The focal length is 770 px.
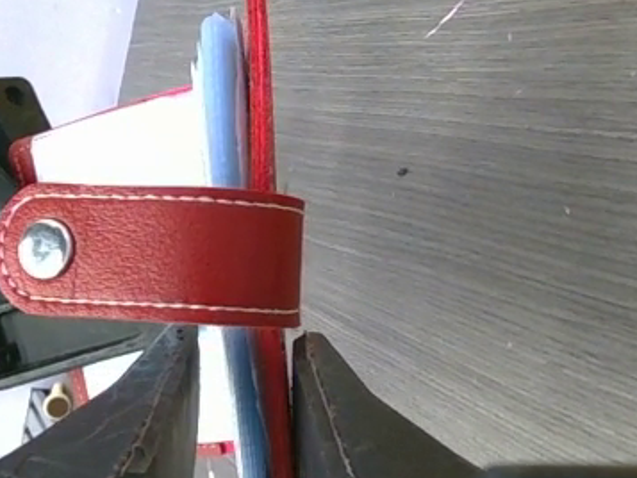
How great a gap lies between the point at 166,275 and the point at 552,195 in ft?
0.670

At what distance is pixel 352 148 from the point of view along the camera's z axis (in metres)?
0.388

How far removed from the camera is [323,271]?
393 millimetres

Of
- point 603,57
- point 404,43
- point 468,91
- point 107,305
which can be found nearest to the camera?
point 107,305

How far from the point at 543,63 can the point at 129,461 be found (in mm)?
257

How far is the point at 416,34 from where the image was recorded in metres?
0.359

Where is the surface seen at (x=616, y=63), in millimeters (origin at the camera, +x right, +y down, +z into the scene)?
(100, -59, 270)

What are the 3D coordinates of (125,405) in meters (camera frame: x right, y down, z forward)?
(-0.025, 0.021, 0.096)

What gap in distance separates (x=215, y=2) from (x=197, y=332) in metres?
0.457

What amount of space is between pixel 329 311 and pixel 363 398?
0.926 feet

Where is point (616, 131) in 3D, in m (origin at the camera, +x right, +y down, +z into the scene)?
(0.099, -0.036, 0.266)

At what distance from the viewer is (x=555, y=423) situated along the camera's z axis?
0.268 metres

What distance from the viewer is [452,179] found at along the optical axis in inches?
12.85

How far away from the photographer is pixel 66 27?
72.4 cm

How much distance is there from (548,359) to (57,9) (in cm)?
60.8

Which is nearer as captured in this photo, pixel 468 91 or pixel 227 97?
pixel 227 97

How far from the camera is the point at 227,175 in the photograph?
0.126 meters

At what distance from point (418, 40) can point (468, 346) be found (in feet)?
0.468

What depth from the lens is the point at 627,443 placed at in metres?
0.246

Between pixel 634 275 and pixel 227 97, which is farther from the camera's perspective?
pixel 634 275

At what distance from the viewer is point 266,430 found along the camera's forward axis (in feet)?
0.403

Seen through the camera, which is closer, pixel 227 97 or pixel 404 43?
pixel 227 97

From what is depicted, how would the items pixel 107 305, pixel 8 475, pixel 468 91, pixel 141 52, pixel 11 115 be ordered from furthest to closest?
1. pixel 141 52
2. pixel 468 91
3. pixel 11 115
4. pixel 107 305
5. pixel 8 475
